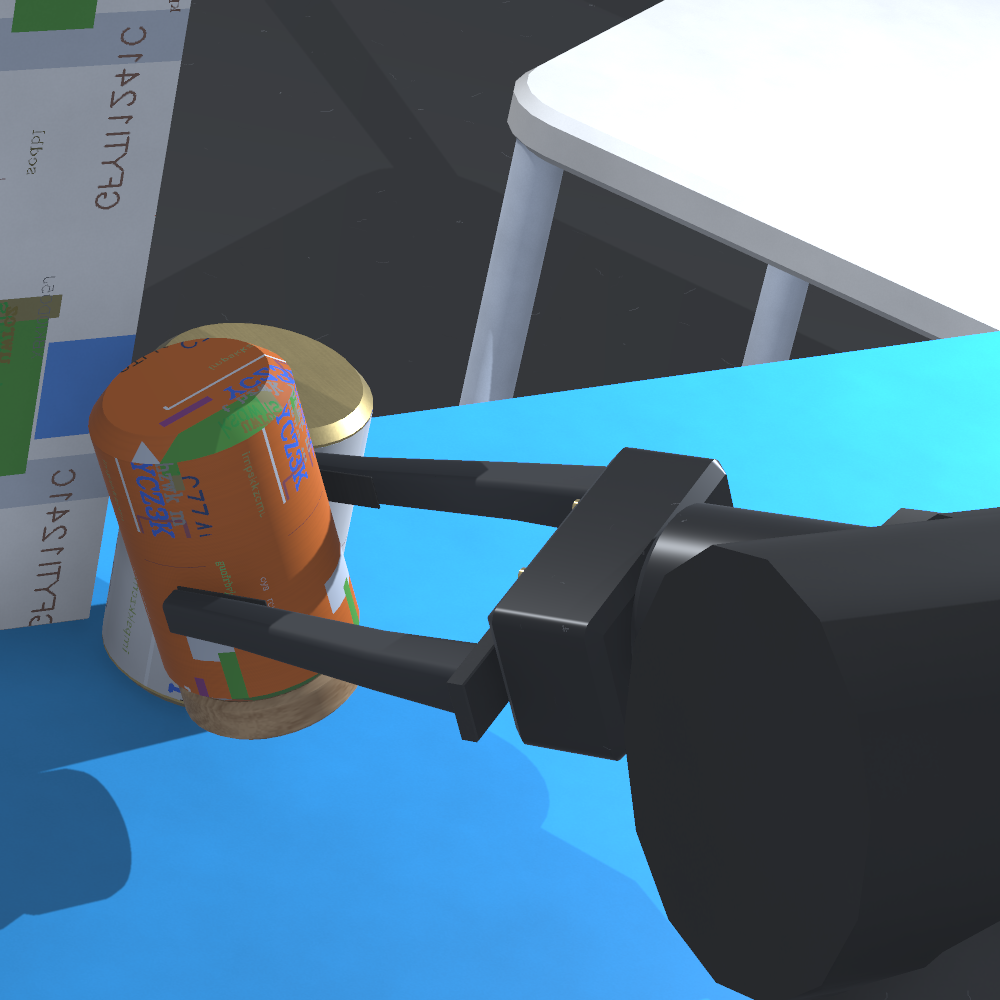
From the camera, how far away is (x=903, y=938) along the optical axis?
86.5 centimetres

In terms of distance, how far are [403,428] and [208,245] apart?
55.20 inches

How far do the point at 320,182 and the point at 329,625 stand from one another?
6.040 ft

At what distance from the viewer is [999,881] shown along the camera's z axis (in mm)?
867

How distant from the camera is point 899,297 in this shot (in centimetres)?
203.6

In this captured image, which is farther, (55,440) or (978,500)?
(978,500)

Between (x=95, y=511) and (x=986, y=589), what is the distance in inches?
20.31

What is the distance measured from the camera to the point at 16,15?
47.73 inches

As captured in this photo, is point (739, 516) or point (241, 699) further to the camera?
point (241, 699)

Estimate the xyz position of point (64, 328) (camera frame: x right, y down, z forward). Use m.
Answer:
(-0.139, -0.055, 1.286)

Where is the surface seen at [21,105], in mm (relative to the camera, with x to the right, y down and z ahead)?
(-146, -120, 1231)

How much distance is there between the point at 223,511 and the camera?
3.944ft

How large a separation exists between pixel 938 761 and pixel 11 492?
527 millimetres

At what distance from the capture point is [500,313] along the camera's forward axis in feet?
7.158

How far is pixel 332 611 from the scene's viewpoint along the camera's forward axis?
124.1cm

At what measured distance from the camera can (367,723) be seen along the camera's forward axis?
1.338 metres

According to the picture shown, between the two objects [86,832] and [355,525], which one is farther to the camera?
[355,525]
